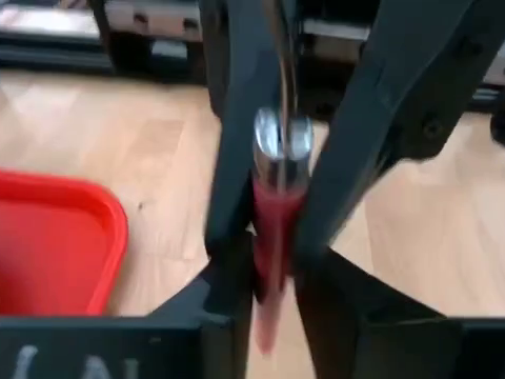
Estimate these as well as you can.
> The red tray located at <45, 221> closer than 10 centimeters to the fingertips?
No.
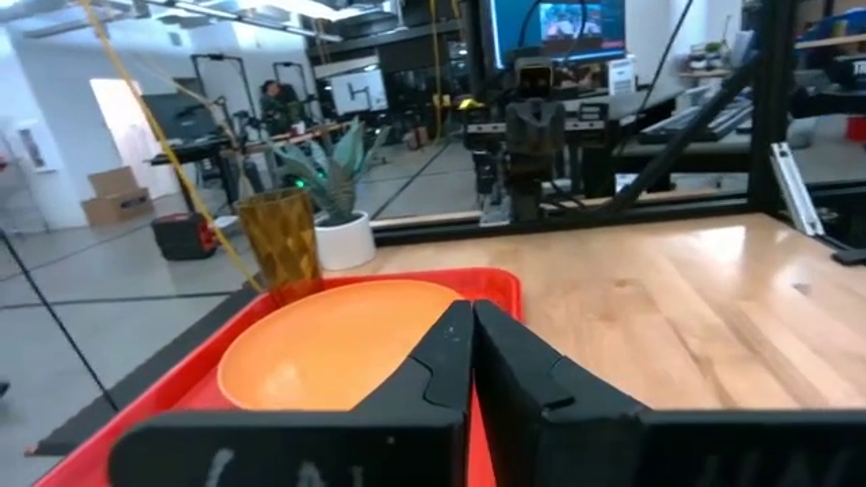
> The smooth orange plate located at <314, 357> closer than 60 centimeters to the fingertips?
Yes.
